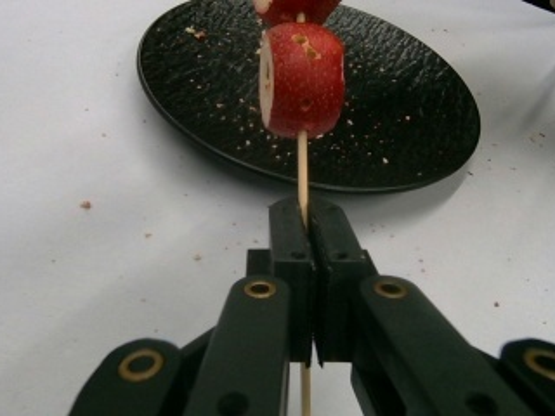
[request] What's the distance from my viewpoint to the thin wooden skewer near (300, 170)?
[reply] 10.6 centimeters
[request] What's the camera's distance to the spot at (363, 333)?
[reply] 7.2 centimeters
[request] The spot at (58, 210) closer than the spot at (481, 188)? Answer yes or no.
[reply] yes
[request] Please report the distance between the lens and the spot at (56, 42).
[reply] 23.9 centimeters
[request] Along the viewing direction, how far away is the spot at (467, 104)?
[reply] 24.1 centimeters
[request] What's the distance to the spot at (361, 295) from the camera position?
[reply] 7.0 centimeters
